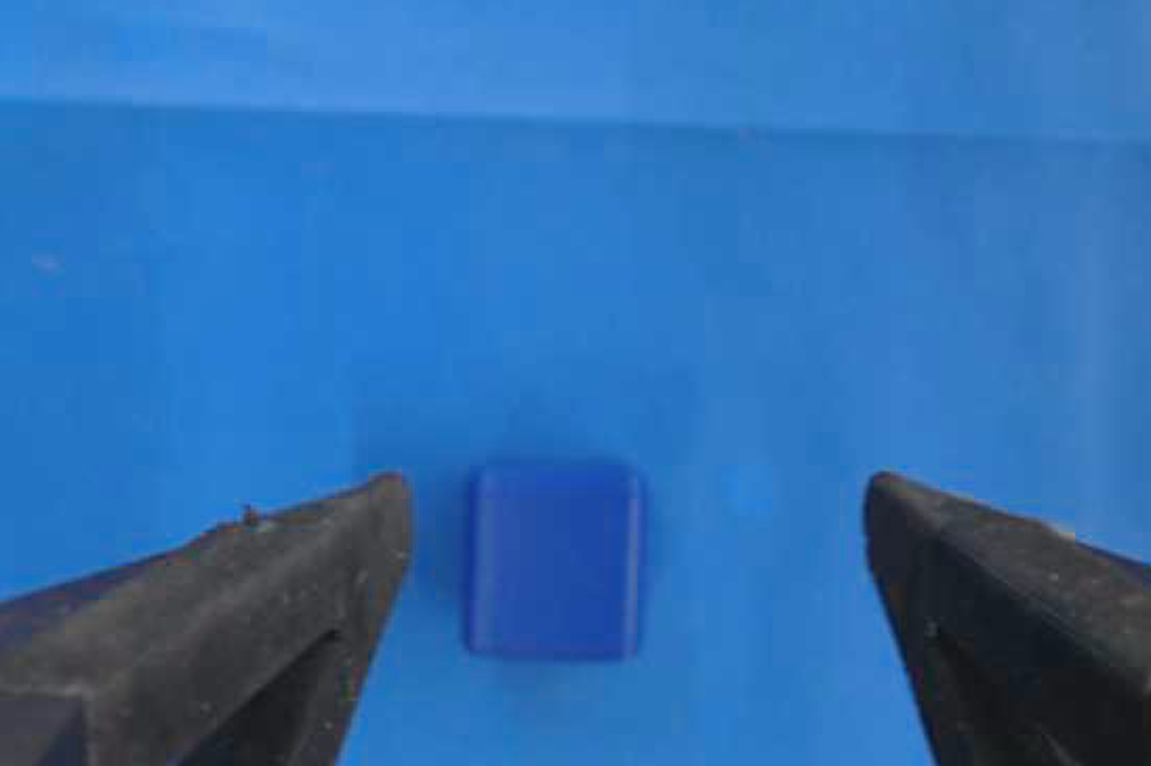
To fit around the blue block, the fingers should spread 3.8 cm.
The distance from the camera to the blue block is 28.9 cm.
